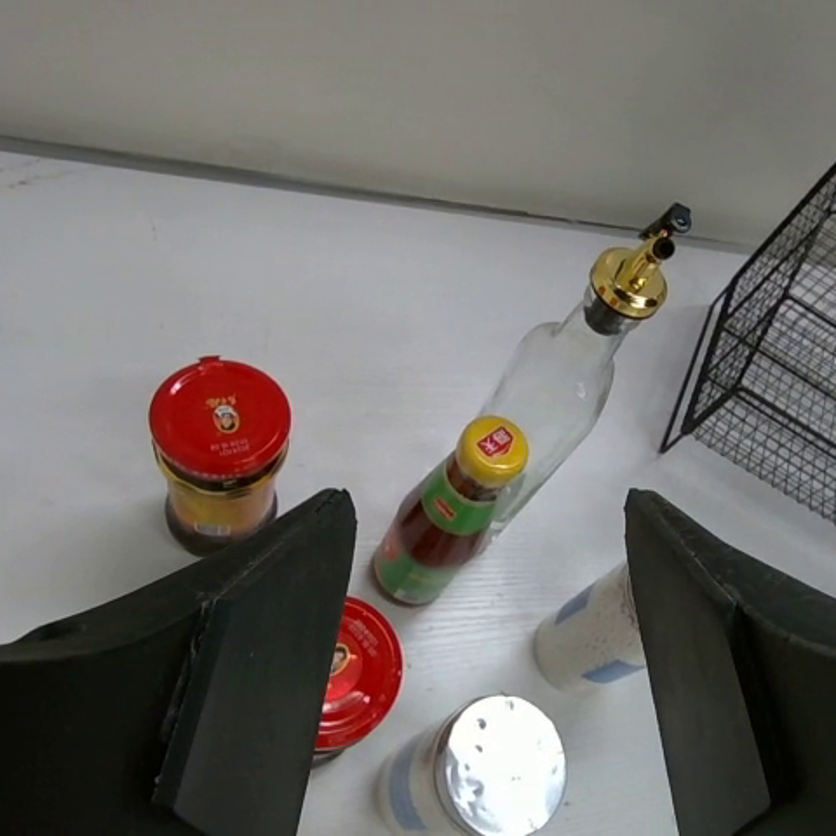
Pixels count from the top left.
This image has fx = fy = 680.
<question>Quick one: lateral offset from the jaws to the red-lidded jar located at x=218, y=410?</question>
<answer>left: 14.0 cm</answer>
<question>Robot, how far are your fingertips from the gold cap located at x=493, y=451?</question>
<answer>roughly 16.5 cm</answer>
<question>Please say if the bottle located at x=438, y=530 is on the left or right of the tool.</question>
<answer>left</answer>
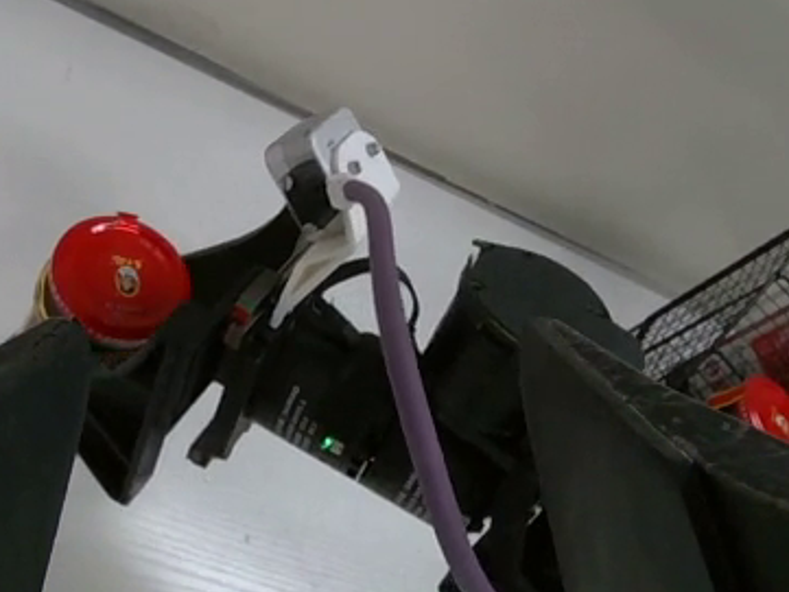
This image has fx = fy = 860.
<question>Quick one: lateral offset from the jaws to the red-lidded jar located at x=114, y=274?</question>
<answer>left: 9.3 cm</answer>
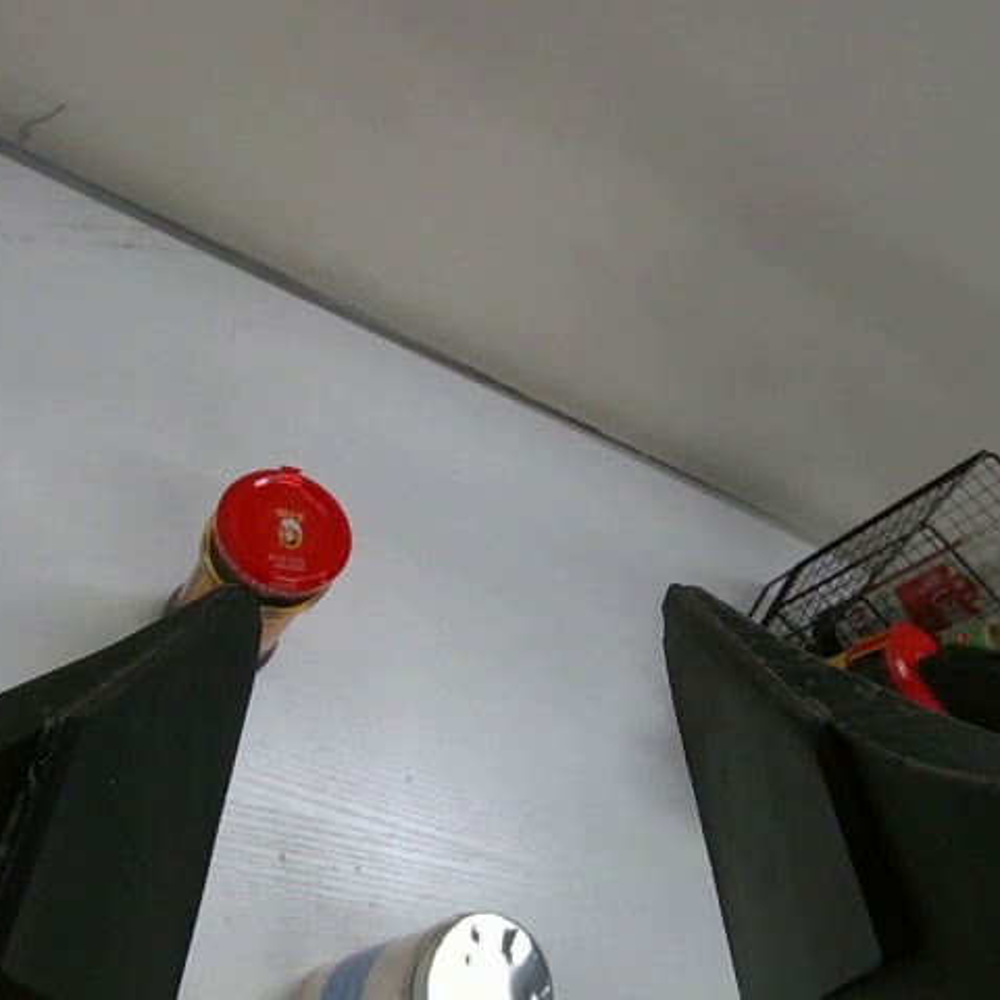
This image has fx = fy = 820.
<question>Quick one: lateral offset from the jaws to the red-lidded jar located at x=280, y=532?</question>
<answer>left: 9.1 cm</answer>
